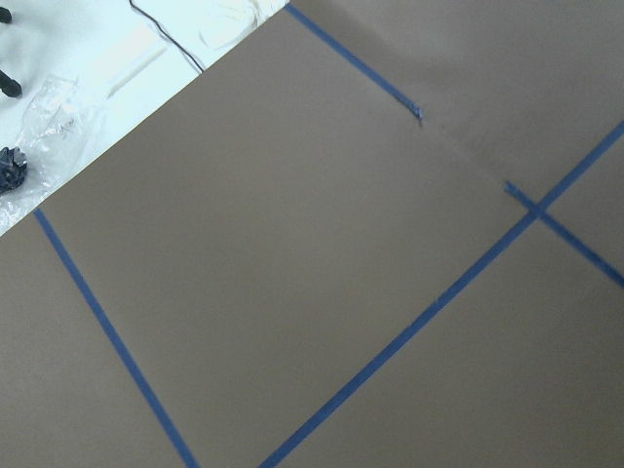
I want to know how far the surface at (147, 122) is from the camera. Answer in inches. Approximately 22.0 inches.
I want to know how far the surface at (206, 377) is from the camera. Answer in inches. Approximately 17.1 inches.
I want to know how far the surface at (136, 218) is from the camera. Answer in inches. Approximately 20.0 inches.
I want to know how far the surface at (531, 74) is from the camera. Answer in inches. Approximately 21.2 inches.
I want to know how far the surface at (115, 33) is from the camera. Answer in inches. Approximately 40.8 inches.
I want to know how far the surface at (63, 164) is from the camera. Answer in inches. Approximately 35.2 inches.
